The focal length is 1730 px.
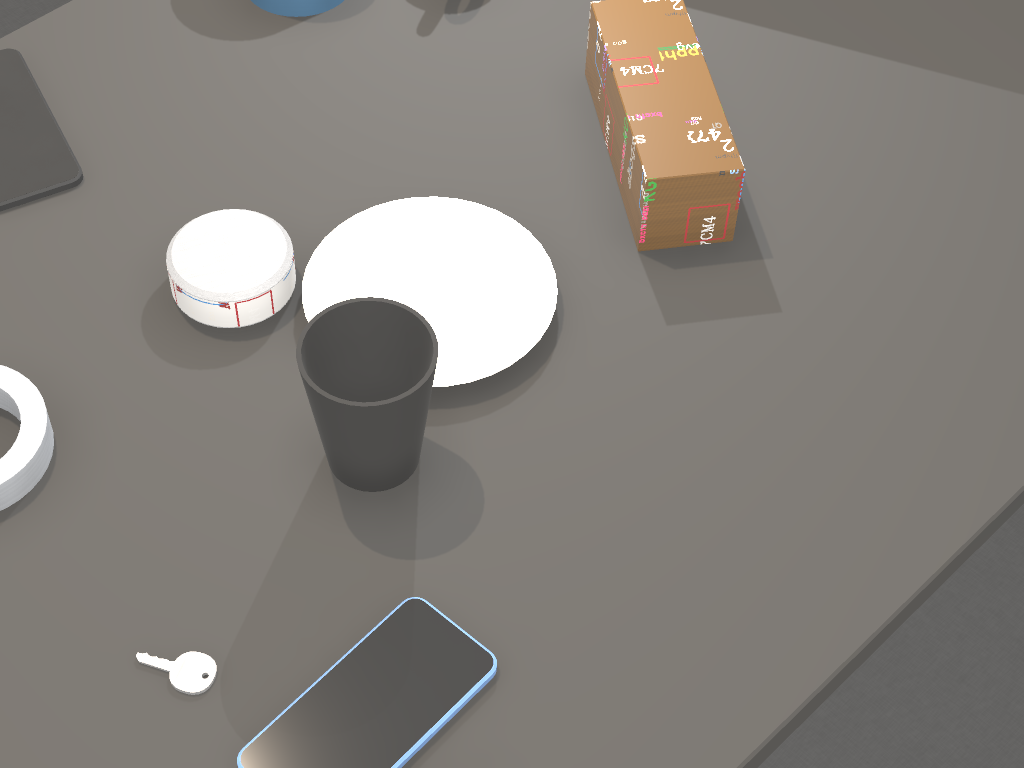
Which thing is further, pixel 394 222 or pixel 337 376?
pixel 394 222

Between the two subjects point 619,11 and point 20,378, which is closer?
point 20,378

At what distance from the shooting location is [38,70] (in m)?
1.321

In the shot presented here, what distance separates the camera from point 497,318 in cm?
117.0

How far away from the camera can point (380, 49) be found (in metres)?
1.346

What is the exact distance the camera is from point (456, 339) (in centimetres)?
115.8

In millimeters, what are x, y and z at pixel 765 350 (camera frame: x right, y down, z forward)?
(171, -23, 1164)

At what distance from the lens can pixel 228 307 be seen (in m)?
1.143

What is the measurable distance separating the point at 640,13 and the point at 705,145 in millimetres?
144

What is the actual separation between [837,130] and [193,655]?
2.062 feet

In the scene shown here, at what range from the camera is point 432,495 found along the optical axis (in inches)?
42.62

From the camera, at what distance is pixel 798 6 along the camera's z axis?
1.391 meters

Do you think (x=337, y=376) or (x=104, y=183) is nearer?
(x=337, y=376)

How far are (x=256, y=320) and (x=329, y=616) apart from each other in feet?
0.767

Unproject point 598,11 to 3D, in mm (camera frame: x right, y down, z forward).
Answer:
(64, -274, 1270)

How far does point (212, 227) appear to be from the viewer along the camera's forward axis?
46.21 inches

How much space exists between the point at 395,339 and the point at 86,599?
0.242 metres
